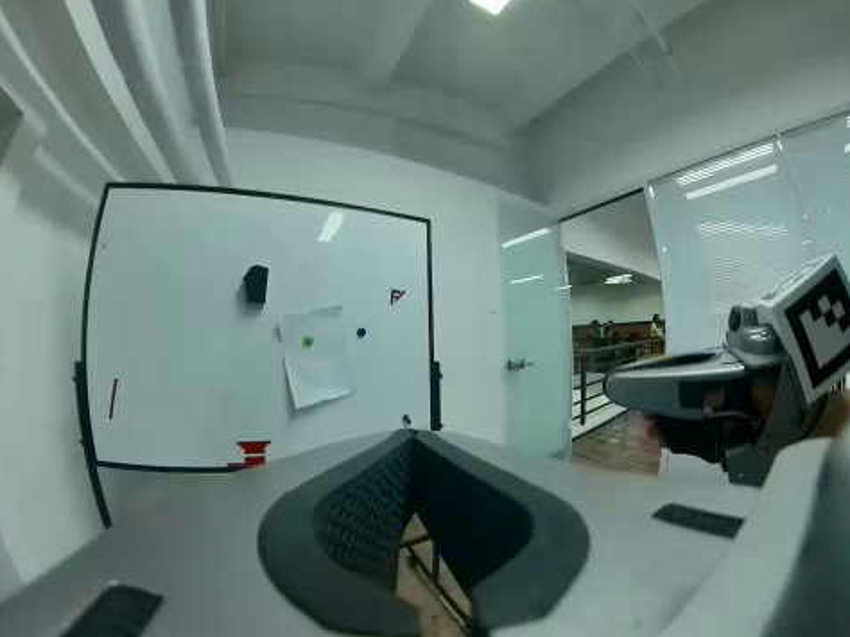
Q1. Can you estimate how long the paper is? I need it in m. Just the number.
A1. 0.30

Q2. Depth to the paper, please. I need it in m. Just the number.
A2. 0.84

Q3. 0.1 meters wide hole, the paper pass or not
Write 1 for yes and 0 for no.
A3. 0

